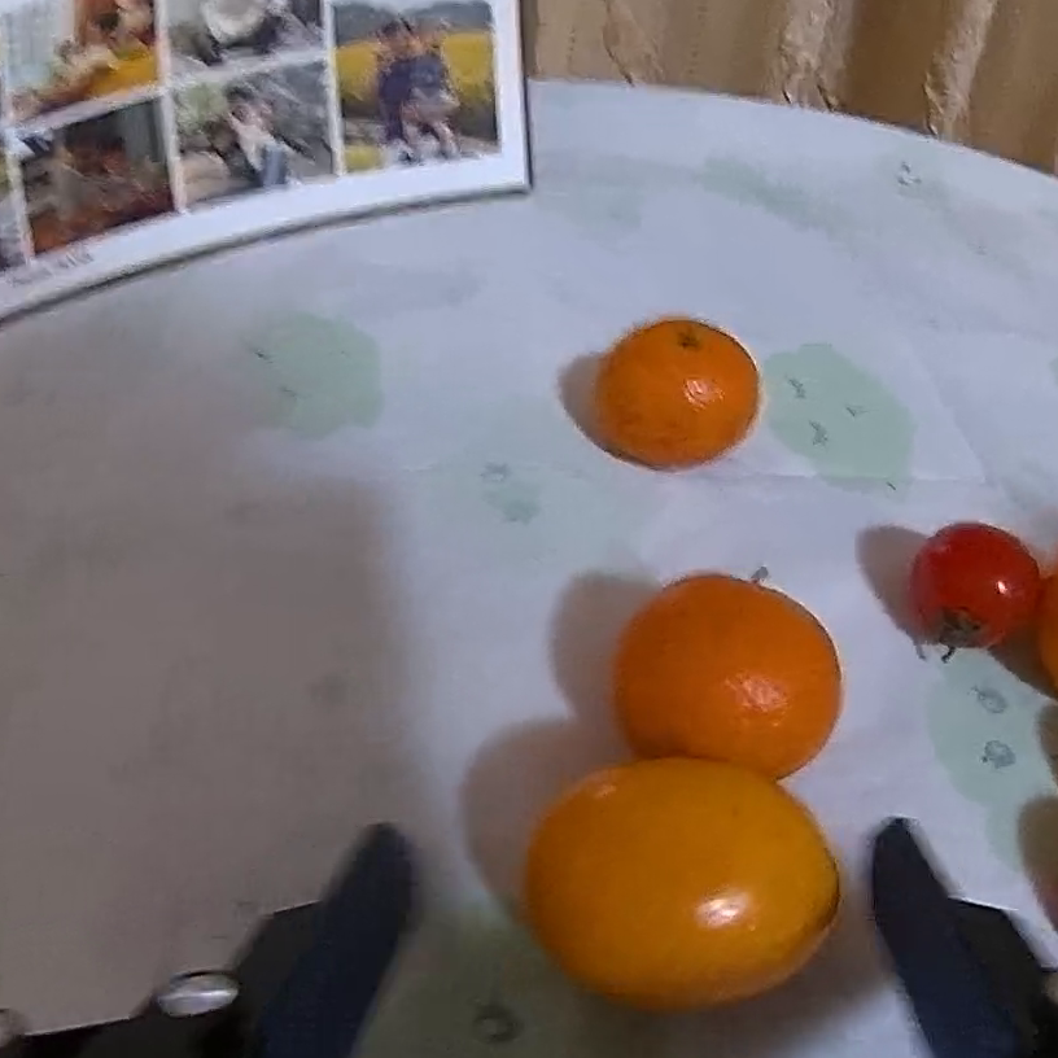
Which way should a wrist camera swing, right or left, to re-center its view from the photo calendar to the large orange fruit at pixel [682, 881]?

right

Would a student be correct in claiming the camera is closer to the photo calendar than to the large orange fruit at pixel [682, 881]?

no

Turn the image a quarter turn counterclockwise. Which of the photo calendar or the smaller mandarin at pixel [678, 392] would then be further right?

the smaller mandarin

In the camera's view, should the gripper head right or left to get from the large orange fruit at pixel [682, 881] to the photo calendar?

left

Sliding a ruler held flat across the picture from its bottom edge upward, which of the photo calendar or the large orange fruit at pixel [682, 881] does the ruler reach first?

the large orange fruit

